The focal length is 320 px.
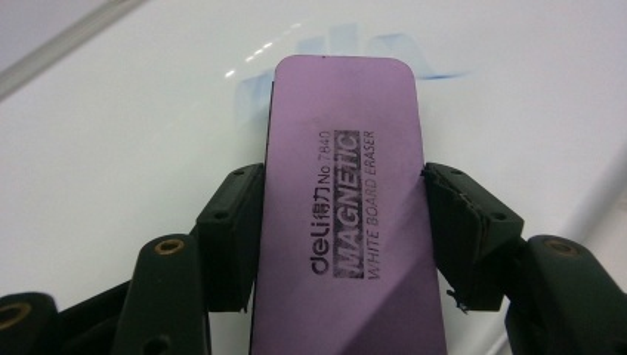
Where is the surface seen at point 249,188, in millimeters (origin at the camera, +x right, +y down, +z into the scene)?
(-16, 3, 81)

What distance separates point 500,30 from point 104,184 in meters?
0.20

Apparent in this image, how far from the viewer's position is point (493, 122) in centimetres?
13.8

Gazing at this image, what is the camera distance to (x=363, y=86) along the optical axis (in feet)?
0.33

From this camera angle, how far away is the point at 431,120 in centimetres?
14.1

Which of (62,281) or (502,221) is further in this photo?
(62,281)

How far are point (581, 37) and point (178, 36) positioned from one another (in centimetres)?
20.2

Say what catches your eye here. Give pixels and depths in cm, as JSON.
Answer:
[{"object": "purple magnetic whiteboard eraser", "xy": [343, 200], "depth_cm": 8.7}]

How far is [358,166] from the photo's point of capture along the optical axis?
0.09 meters

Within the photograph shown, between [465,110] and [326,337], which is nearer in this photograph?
[326,337]

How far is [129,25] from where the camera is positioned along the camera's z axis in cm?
18.1

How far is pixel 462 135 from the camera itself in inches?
5.39

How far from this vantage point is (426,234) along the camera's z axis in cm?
8.4

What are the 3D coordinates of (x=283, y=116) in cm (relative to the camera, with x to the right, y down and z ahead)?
(-0.9, -1.9, 9.7)

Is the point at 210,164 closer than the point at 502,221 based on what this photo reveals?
No

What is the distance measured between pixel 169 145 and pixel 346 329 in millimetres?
117

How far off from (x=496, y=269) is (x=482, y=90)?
102 millimetres

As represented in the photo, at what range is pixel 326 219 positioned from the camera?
0.08 m
